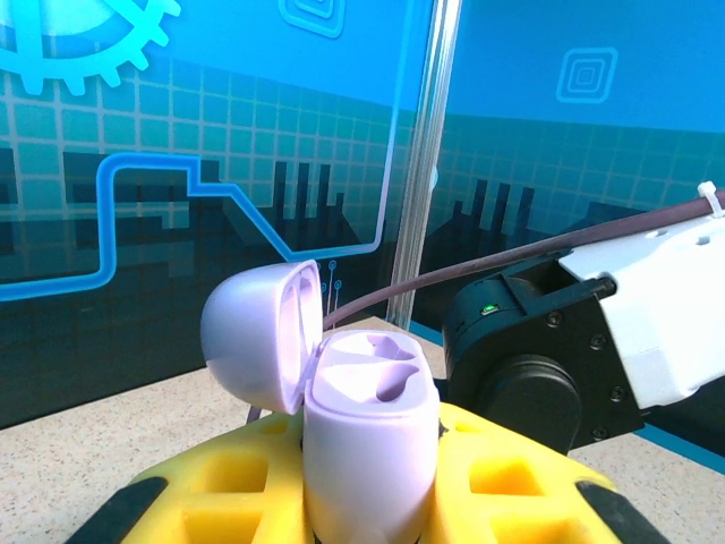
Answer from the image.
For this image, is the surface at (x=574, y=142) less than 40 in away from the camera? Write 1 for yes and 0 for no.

1

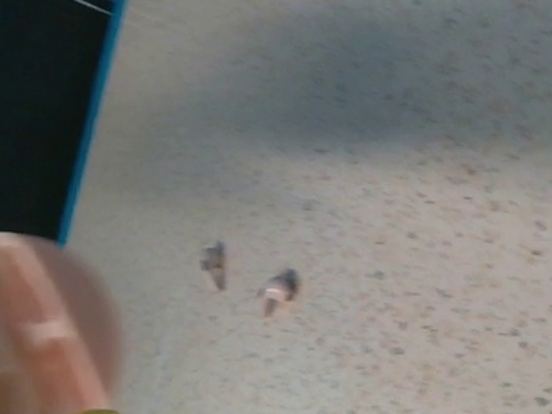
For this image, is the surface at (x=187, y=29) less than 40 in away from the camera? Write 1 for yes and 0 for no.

1

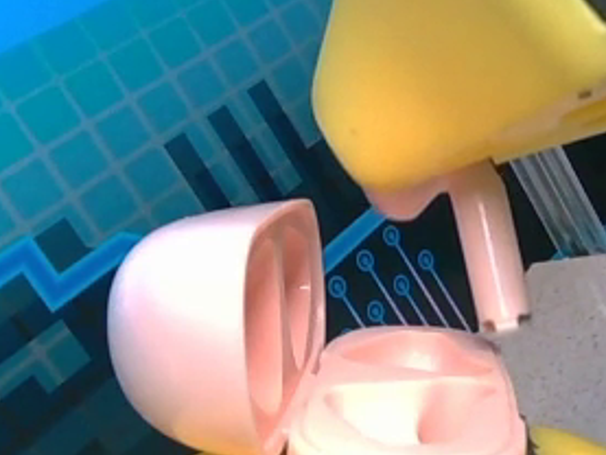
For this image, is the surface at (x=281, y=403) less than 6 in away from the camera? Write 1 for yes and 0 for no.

1

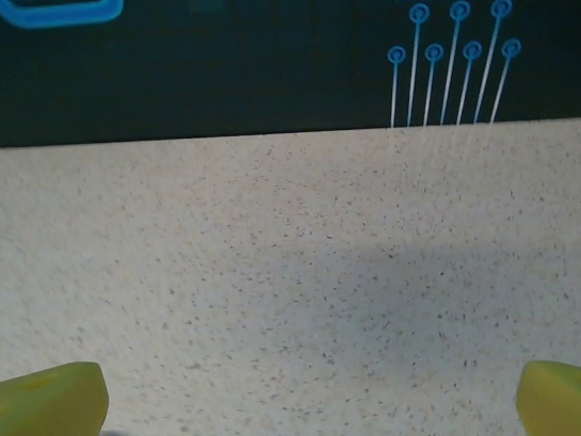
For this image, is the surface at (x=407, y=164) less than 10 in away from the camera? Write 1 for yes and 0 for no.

0

